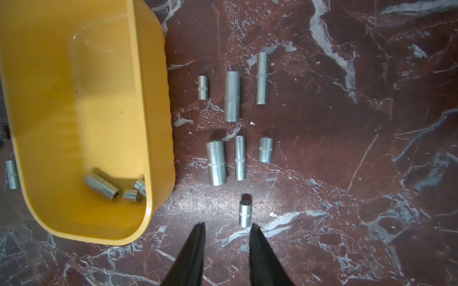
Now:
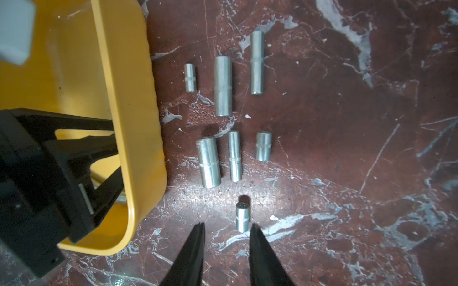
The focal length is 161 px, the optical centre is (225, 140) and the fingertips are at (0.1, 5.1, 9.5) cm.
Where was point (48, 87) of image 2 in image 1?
[66, 90]
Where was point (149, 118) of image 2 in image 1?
[164, 121]
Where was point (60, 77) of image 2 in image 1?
[78, 81]
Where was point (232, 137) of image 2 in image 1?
[239, 141]
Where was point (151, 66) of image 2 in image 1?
[167, 76]
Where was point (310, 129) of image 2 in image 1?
[306, 136]
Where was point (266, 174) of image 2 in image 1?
[267, 174]
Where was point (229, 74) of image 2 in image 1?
[237, 86]
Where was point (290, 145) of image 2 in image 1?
[289, 149]
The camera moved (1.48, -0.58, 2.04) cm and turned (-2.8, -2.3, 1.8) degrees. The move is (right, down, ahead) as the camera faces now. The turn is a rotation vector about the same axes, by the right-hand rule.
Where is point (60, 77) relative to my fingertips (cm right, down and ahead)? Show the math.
Same point in image 1: (78, 81)
Lens distortion: small
Corrected for the turn = (78, 81) rotated by (2.8, 2.3, -1.8) degrees = (85, 79)
Shift in x = 85 − 60 = 25 px
Pixels from centre = 85 − 225 = -140 px
Depth = (focal length × move right − pixels from centre × move ahead) / shift = (161 × 1.48 − (-140) × 2.04) / 25 = (238.28 − (-285.6)) / 25 = 523.88 / 25 = 21.0 cm
Right of the camera ≈ -21.5 cm
Down from the camera ≈ -7.8 cm
Offset = (right, down, depth) − fingertips = (-21.5, -7.8, 21.0) − (0.1, 5.1, 9.5) = (-21.6, -12.9, 11.5) cm
Between the fingers? no
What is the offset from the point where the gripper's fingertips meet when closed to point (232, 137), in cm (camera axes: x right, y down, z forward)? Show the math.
Same point in image 1: (239, 141)
Lens distortion: small
Corrected for the turn = (239, 141) rotated by (2.8, 2.3, -1.8) degrees = (245, 133)
Shift in x = 245 − 232 = 13 px
Pixels from centre = 245 − 225 = 20 px
Depth = (focal length × move right − pixels from centre × move ahead) / shift = (161 × 1.48 − 20 × 2.04) / 13 = (238.28 − 40.8) / 13 = 197.48 / 13 = 15.2 cm
Right of the camera = (x − centre x) × depth / focal length = (232 − 225) × 15.2 / 161 = 0.7 cm
Down from the camera = (y − centre y) × depth / focal length = (137 − 140) × 15.2 / 161 = -0.3 cm
Offset = (right, down, depth) − fingertips = (0.7, -0.3, 15.2) − (0.1, 5.1, 9.5) = (0.6, -5.4, 5.7) cm
Between the fingers? no
